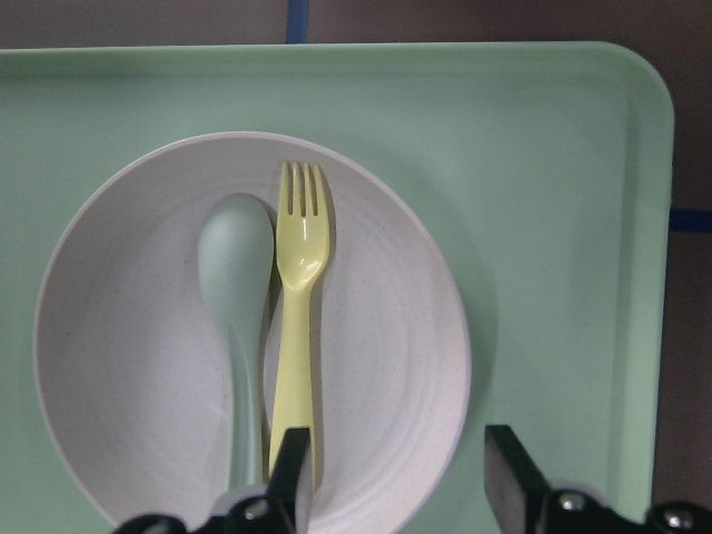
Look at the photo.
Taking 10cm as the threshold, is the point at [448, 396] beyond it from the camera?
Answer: Yes
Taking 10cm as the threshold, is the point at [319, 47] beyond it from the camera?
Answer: Yes
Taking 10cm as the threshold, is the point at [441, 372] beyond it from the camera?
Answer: Yes
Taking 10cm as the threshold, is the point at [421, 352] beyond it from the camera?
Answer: Yes
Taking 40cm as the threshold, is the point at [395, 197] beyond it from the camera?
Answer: No
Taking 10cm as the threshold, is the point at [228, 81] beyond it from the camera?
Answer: Yes
